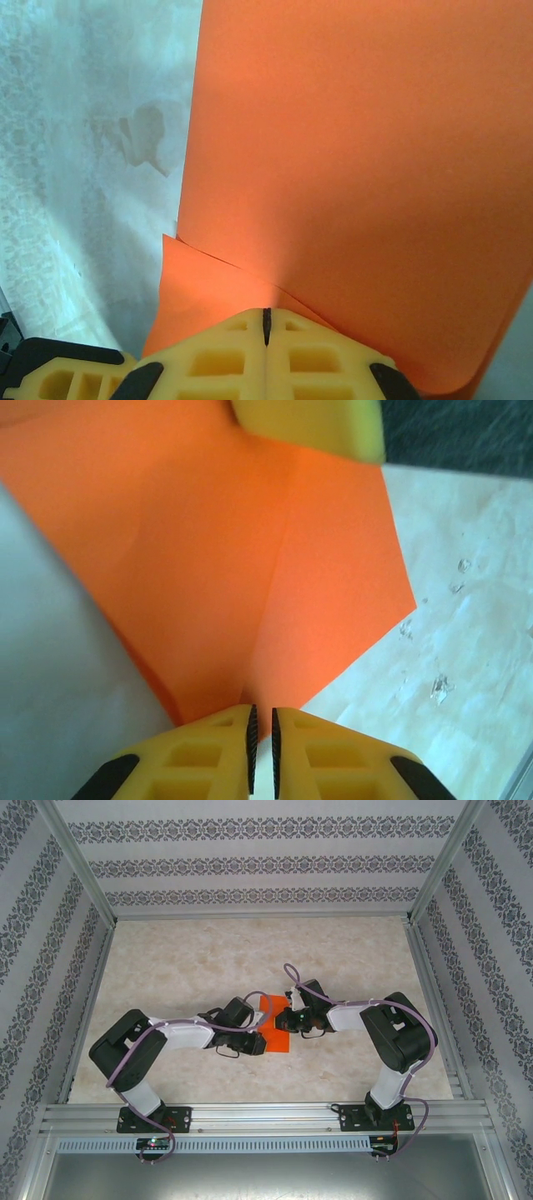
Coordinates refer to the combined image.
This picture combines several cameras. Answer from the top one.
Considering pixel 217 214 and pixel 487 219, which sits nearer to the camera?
pixel 487 219

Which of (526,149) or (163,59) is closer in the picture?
(526,149)

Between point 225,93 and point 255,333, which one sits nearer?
point 255,333

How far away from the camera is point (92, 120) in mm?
173

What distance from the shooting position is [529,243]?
54 mm

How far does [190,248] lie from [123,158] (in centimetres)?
6.2

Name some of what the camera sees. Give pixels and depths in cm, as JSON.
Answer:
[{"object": "paper", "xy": [357, 166], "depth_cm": 7.3}]

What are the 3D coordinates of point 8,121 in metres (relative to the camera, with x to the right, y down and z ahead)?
(-0.248, -0.078, 0.312)

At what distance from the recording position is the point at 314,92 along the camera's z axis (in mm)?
78

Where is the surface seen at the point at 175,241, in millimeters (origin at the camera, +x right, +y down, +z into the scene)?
(-36, 15, 128)

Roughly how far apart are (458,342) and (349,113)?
0.169ft

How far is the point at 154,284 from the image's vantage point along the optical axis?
145mm

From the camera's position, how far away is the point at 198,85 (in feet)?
0.353

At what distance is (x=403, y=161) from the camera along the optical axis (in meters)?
0.066

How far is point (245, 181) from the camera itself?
0.098 m

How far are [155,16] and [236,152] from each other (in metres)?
0.066

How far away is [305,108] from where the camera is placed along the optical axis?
0.264 feet
